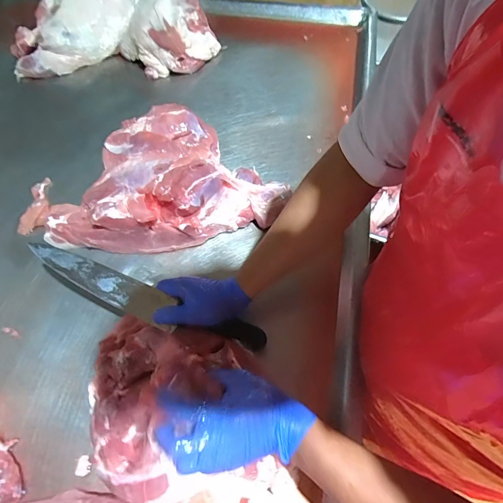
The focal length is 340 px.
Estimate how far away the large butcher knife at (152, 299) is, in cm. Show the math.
Edges: (30, 249), (266, 344)
True size parallel to the image plane: about 36.5 cm
Size in the image = sqrt((266 - 30)^2 + (344 - 249)^2) = 254 px
Distance = focal length * true size / size in the image = 340 * 36.5 / 254 = 48.9 cm
